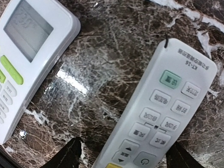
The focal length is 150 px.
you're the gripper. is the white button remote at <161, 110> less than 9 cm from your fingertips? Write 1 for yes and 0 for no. 1
